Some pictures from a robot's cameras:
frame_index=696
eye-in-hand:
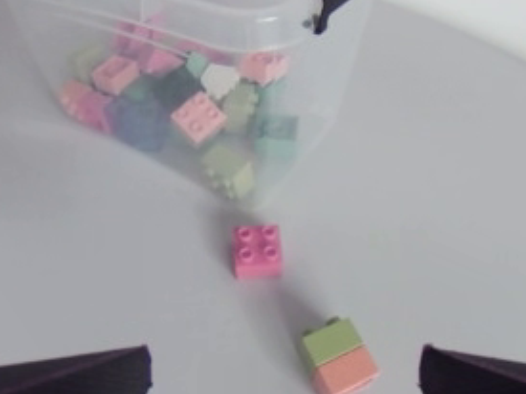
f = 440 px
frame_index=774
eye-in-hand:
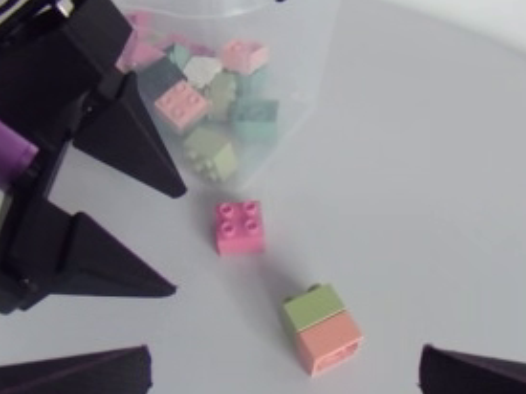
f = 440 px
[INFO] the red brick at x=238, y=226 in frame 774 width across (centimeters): 3.2
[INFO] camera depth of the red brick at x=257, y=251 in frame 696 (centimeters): 28.7
